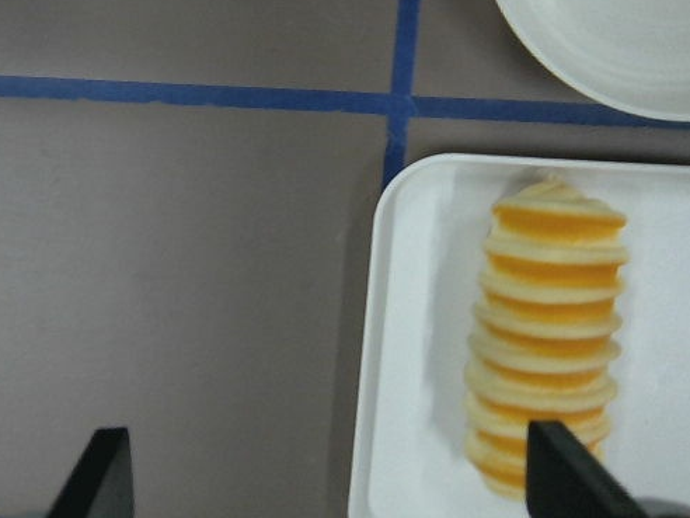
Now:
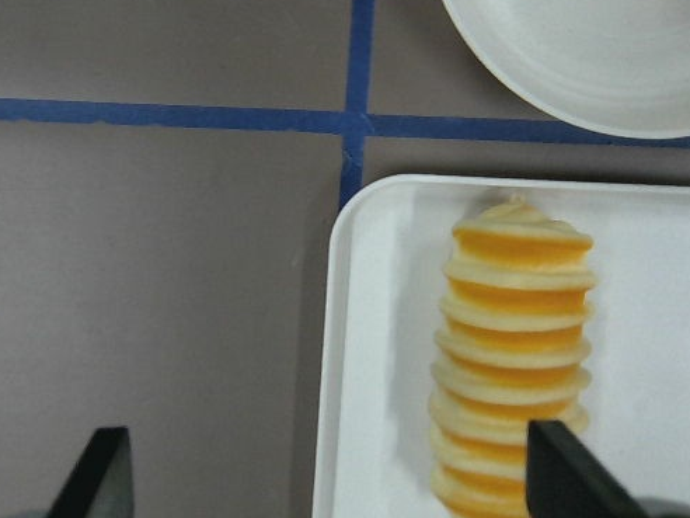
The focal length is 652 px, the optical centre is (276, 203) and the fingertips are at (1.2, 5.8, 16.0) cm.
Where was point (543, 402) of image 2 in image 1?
[575, 371]
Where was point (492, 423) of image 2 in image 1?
[527, 390]
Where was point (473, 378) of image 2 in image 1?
[509, 348]
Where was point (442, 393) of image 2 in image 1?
[478, 362]
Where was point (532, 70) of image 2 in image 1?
[571, 54]
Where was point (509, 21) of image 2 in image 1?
[551, 7]
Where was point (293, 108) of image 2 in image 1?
[341, 90]
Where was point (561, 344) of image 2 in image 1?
[594, 317]
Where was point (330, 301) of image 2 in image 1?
[372, 275]
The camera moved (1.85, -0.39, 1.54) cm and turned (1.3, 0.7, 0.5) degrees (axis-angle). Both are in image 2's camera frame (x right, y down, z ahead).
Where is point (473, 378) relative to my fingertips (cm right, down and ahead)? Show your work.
Same point in image 1: (509, 348)
Lens distortion: small
Without the rotation = (509, 348) rotated by (-1.3, -0.7, -0.5) degrees = (503, 361)
Disparity in x = 503 - 473 = 30 px
Pixels from centre = 503 - 276 = 227 px
Depth = (focal length * move right - pixels from centre * move ahead) / disparity = (652 * 1.85 - 227 * 1.54) / 30 = (1206.2 - 349.58) / 30 = 856.62 / 30 = 28.6 cm
Right of the camera = (x - centre x) * depth / focal length = (473 - 276) * 28.6 / 652 = 8.6 cm
Down from the camera = (y - centre y) * depth / focal length = (378 - 203) * 28.6 / 652 = 7.7 cm
From the fingertips = (right, down, depth) - fingertips = (8.6, 7.7, 28.6) - (1.2, 5.8, 16.0) = (7.4, 1.9, 12.6) cm
Between the fingers? no
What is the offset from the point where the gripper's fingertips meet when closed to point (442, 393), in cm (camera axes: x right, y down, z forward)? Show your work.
Same point in image 1: (478, 362)
Lens distortion: small
Without the rotation = (478, 362) rotated by (-1.3, -0.7, -0.5) degrees = (472, 375)
Disparity in x = 472 - 442 = 30 px
Pixels from centre = 472 - 276 = 196 px
Depth = (focal length * move right - pixels from centre * move ahead) / disparity = (652 * 1.85 - 196 * 1.54) / 30 = (1206.2 - 301.84) / 30 = 904.36 / 30 = 30.1 cm
Right of the camera = (x - centre x) * depth / focal length = (442 - 276) * 30.1 / 652 = 7.7 cm
Down from the camera = (y - centre y) * depth / focal length = (393 - 203) * 30.1 / 652 = 8.8 cm
From the fingertips = (right, down, depth) - fingertips = (7.7, 8.8, 30.1) - (1.2, 5.8, 16.0) = (6.5, 3.0, 14.1) cm
Between the fingers? no
